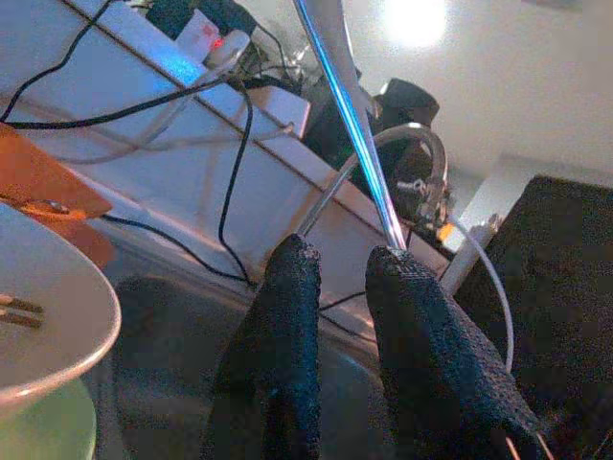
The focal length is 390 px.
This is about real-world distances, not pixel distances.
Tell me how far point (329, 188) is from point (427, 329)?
542 millimetres

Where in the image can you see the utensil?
(351,124)

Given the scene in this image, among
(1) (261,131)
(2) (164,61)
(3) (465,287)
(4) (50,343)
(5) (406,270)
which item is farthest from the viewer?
(3) (465,287)

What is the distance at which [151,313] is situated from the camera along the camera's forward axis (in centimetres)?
47.9

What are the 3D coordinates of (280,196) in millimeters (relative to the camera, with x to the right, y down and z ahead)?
(-48, -54, 627)

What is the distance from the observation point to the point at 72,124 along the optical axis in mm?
405

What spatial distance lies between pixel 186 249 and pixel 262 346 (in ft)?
1.768

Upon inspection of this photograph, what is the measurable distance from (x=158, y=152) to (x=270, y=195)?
0.585 ft

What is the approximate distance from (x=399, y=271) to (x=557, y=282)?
657mm

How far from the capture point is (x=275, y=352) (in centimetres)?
6.2

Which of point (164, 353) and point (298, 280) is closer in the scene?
point (298, 280)

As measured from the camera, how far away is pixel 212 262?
59.6cm

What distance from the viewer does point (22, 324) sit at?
7.61 inches

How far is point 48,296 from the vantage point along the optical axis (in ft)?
0.667

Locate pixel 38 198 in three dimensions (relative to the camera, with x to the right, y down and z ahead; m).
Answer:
(-0.256, -0.030, 0.361)

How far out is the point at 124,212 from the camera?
0.524 meters

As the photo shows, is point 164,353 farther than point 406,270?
Yes

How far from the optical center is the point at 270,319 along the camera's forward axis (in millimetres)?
69
